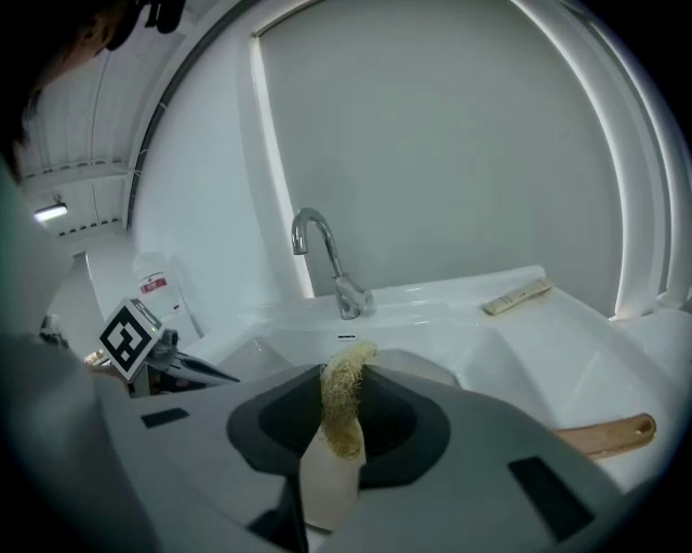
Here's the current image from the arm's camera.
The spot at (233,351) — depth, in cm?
Approx. 37.9 cm

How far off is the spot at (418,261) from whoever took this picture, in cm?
Approx. 50.8 cm

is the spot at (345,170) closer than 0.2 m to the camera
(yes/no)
No

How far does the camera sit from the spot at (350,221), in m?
Approx. 0.545 m

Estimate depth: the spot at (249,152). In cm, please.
Approx. 44.8 cm

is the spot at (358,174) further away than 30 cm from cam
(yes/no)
Yes

